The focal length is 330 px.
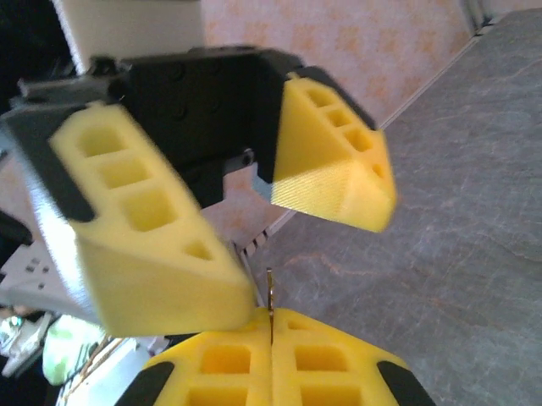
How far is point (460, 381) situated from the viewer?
0.310m

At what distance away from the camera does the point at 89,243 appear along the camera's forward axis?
0.209 ft

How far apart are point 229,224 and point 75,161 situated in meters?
0.680

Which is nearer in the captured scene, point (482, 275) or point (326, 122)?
point (326, 122)

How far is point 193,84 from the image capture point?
4.93 inches

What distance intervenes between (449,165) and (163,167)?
1.636 ft

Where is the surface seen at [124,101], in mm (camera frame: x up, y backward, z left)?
(35, -117, 53)

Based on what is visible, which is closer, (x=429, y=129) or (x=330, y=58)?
(x=429, y=129)

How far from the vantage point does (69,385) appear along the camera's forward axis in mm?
822

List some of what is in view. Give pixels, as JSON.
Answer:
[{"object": "key", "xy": [270, 292]}]

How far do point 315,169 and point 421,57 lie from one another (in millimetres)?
731

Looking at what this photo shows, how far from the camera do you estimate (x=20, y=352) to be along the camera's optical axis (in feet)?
3.546

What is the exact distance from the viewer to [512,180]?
406mm

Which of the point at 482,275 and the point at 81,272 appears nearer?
the point at 81,272

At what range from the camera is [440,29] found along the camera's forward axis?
70.6cm

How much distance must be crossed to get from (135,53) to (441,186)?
45.4cm

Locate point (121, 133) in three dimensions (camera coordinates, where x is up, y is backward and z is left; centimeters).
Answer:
(1.7, -8.5, 3.9)

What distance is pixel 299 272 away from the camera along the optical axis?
1.794ft
